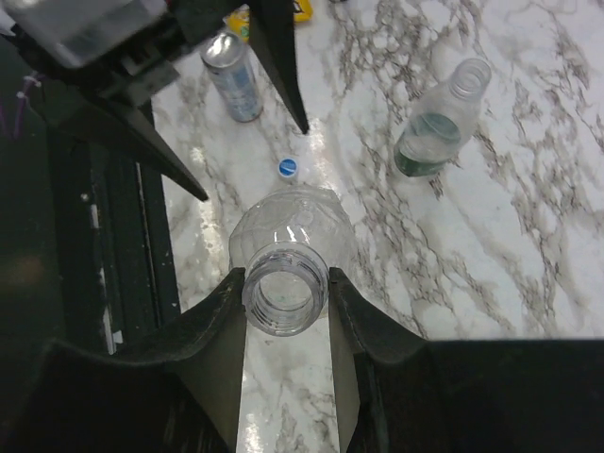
what is the distance from camera to pixel 404,101 minus the distance to the spot at 434,132
(in inches) Number only.
Answer:
7.1
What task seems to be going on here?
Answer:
Handling a plastic bottle with robot grippers
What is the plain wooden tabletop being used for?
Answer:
It isn't wood; it has a veined marble look.
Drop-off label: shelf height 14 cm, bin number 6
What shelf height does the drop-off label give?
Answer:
The label gives a shelf height of 14 cm.
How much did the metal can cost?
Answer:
The photo can't show what the can cost.
is pixel 343,153 closer than 15 in to the camera
True or false?
Answer:
False
